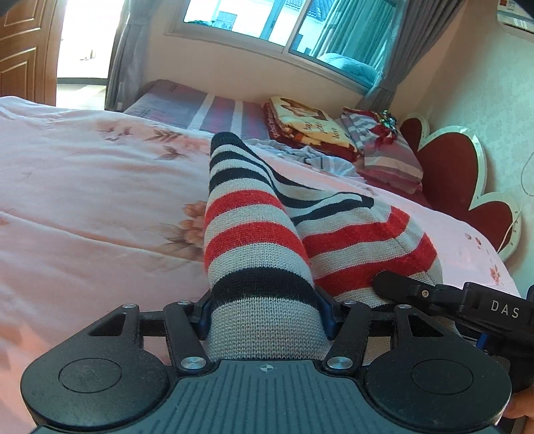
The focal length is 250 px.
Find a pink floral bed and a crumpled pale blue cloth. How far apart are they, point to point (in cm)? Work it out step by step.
Pink floral bed: at (83, 200), depth ~ 24.2 cm
Crumpled pale blue cloth: at (300, 154), depth ~ 104.0 cm
Offset across the image ~ 47.0 cm
Depth offset = 104.0 - 24.2 = 79.8 cm
Distance = sqrt(offset across the image**2 + depth offset**2) = sqrt(47.0**2 + 79.8**2) = 92.6 cm
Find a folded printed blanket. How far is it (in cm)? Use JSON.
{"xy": [307, 127], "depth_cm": 126.4}
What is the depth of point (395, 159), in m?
1.29
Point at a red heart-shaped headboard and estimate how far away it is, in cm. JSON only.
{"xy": [451, 174], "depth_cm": 131.7}
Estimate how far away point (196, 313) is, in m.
0.10
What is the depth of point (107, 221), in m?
0.24
